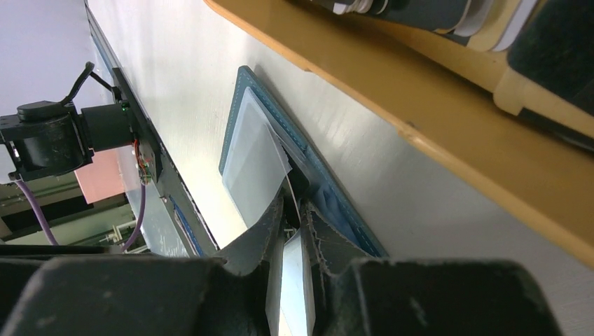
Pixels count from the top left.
In terms of depth, which comes first from the camera: the surface at column 263, row 171 or the surface at column 379, row 78?
the surface at column 379, row 78
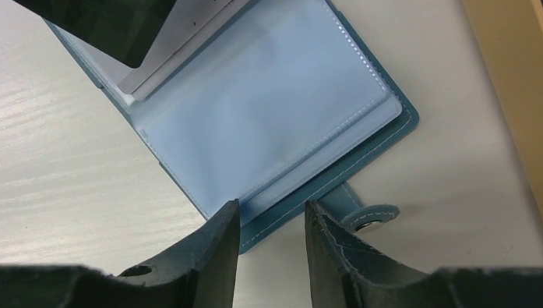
In terms of depth, which comes first from the camera: the surface at column 60, row 234 or the surface at column 304, row 189?
the surface at column 304, row 189
